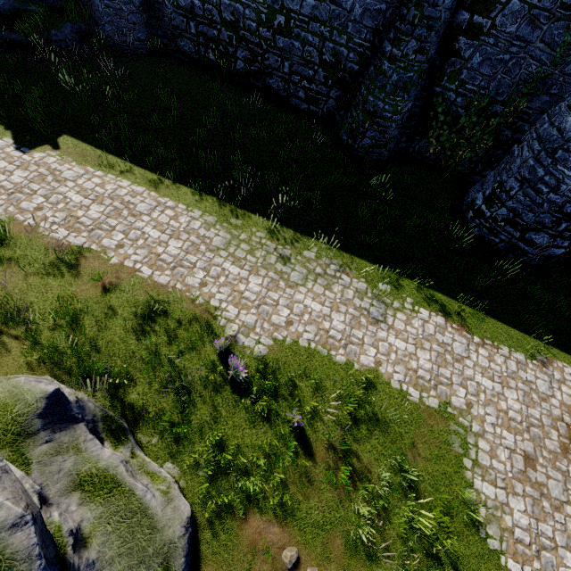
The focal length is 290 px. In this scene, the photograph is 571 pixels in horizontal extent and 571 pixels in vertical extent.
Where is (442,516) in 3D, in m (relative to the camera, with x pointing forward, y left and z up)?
(6.42, -3.52, -5.19)

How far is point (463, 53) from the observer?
36.3 feet

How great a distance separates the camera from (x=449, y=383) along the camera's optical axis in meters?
8.25

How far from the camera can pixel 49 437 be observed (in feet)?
15.6

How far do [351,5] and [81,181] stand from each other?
12141mm

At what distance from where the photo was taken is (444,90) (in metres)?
12.1

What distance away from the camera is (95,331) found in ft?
23.0

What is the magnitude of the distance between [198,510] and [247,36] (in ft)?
58.2

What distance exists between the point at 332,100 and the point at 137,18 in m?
9.96

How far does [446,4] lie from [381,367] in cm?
1248

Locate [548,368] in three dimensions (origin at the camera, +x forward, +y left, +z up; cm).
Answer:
(923, -849, -267)

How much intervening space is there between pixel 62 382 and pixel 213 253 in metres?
4.94

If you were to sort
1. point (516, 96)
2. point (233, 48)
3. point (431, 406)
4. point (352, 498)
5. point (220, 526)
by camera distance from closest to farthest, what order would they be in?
1. point (220, 526)
2. point (352, 498)
3. point (431, 406)
4. point (516, 96)
5. point (233, 48)

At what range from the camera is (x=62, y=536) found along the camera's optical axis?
393 centimetres

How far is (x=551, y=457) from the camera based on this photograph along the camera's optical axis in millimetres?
7723

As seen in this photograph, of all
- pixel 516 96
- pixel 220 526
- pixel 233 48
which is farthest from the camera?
pixel 233 48

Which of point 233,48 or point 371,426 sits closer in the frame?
point 371,426

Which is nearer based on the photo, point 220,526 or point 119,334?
point 220,526

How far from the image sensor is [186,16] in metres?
13.6

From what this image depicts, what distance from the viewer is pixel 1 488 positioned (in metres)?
3.14

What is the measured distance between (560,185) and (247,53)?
1428cm

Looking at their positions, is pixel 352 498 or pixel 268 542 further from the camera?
pixel 352 498

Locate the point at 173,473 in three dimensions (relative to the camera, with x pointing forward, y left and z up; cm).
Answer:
(598, 235, -394)
